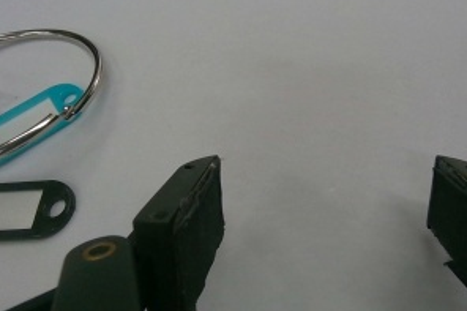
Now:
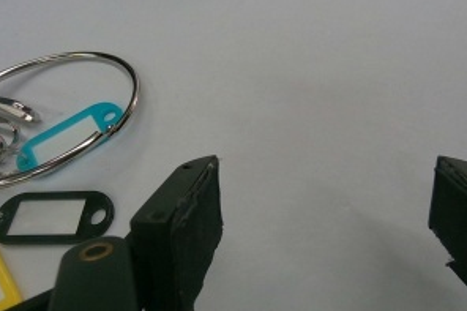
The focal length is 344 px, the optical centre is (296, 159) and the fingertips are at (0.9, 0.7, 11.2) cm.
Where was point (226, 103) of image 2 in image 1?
[200, 82]
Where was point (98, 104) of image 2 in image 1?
[57, 86]
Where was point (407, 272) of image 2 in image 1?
[405, 269]
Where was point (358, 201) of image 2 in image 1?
[351, 192]
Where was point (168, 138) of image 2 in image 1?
[134, 120]
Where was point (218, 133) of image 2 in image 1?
[192, 114]
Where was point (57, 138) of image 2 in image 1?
[11, 124]
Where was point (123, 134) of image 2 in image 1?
[84, 117]
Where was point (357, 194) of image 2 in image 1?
[349, 185]
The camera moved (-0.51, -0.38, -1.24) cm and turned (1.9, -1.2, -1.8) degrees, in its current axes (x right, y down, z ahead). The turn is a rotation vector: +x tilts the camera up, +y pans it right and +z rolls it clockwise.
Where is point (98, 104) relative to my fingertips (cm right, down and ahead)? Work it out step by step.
In image 1: (57, 86)
Lens distortion: small
Corrected for the turn = (57, 86) rotated by (-1.9, 1.2, 1.8) degrees = (71, 92)
Shift in x = 71 − 98 = -27 px
Pixels from centre = 71 − 296 = -225 px
Depth = (focal length × move right − pixels from centre × move ahead) ÷ shift = (344 × (-0.51) − (-225) × (-1.24)) ÷ (-27) = (-175.44 − 279) ÷ (-27) = -454.44 ÷ (-27) = 16.8 cm
Right of the camera = (x − centre x) × depth ÷ focal length = (98 − 296) × 16.8 ÷ 344 = -9.7 cm
Down from the camera = (y − centre y) × depth ÷ focal length = (104 − 159) × 16.8 ÷ 344 = -2.7 cm
Offset = (right, down, depth) − fingertips = (-9.7, -2.7, 16.8) − (0.9, 0.7, 11.2) = (-10.6, -3.4, 5.6) cm
Would the fingertips close on that exact spot? no
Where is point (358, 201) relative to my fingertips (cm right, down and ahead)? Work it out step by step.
In image 1: (351, 192)
Lens distortion: small
Corrected for the turn = (351, 192) rotated by (-1.9, 1.2, 1.8) degrees = (357, 206)
Shift in y = 206 − 201 = 5 px, too small to triangulate
Depth ≈ 13.5 cm
Right of the camera = (x − centre x) × depth ÷ focal length = (358 − 296) × 13.5 ÷ 344 = 2.4 cm
Down from the camera = (y − centre y) × depth ÷ focal length = (201 − 159) × 13.5 ÷ 344 = 1.6 cm
Offset = (right, down, depth) − fingertips = (2.4, 1.6, 13.5) − (0.9, 0.7, 11.2) = (1.5, 0.9, 2.3) cm
Would the fingertips close on that exact spot? no
